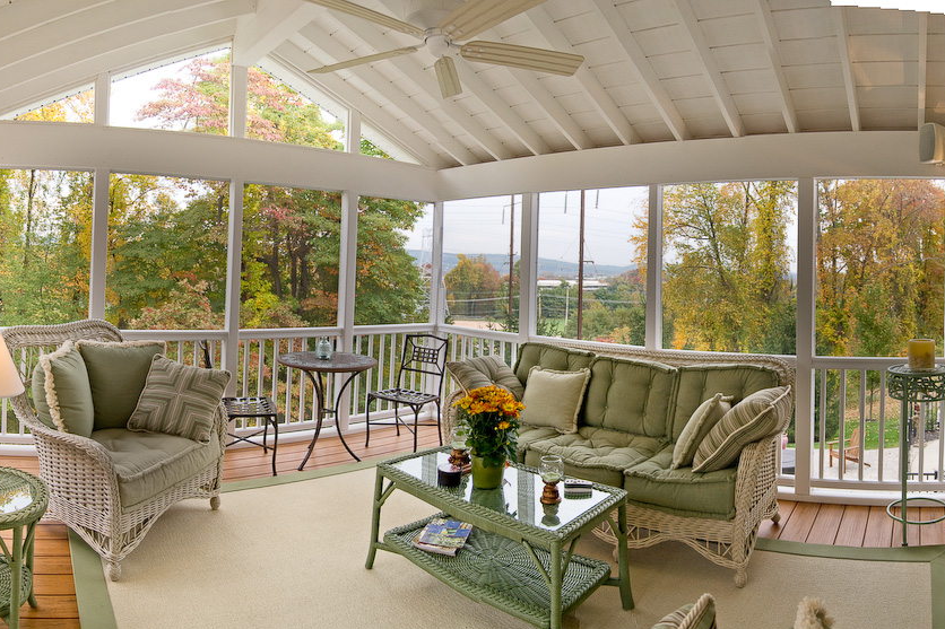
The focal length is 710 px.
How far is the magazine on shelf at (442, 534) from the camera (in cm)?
333.4
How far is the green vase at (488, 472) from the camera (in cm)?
324.4
